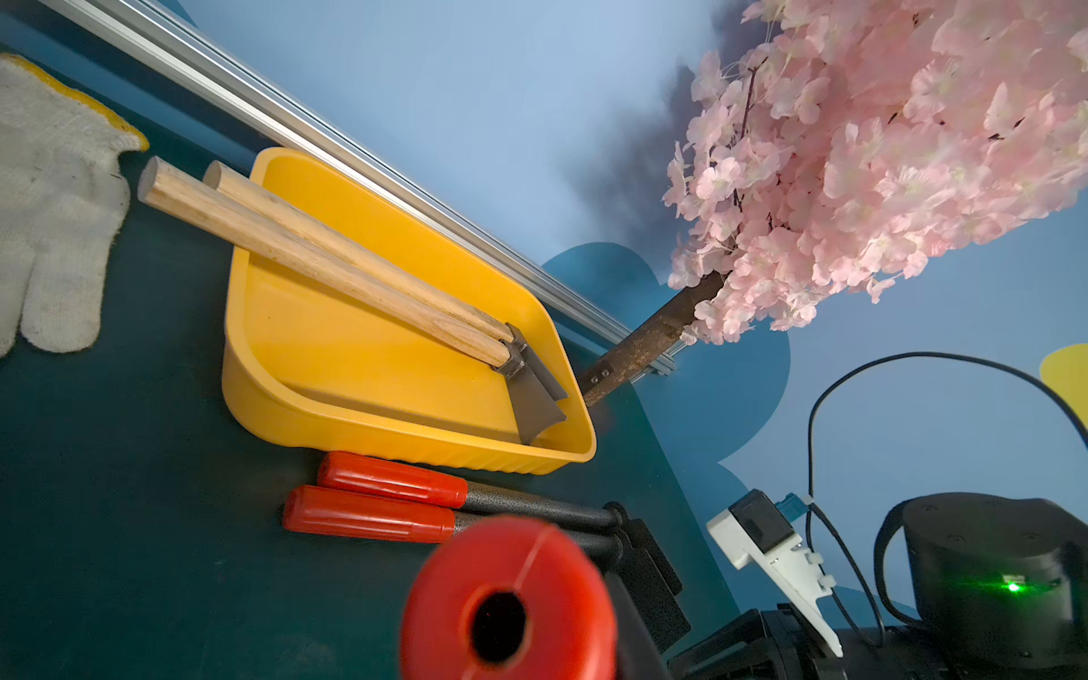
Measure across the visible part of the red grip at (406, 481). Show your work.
Real span ~ 10.8 cm
Edges: (320, 466), (466, 493)
Apparent span = sqrt((466 - 320)**2 + (493 - 466)**2) = 148 px
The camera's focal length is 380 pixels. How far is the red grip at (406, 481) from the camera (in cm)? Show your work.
Distance = focal length * real span / apparent span = 380 * 10.8 / 148 = 27.7 cm
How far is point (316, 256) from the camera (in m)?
0.25
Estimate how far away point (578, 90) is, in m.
0.41
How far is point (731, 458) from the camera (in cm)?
74.8
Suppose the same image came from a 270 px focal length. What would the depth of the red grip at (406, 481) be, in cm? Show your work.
Distance = focal length * real span / apparent span = 270 * 10.8 / 148 = 19.7 cm
